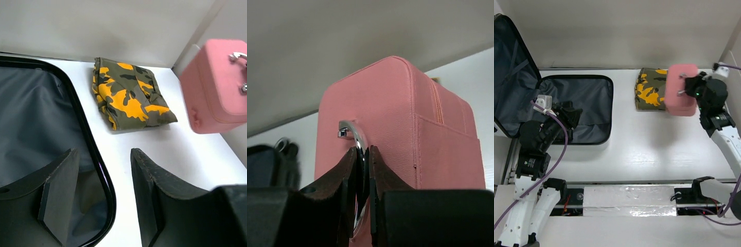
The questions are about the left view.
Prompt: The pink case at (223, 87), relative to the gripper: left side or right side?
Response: right

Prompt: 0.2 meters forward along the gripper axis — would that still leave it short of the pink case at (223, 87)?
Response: Yep.

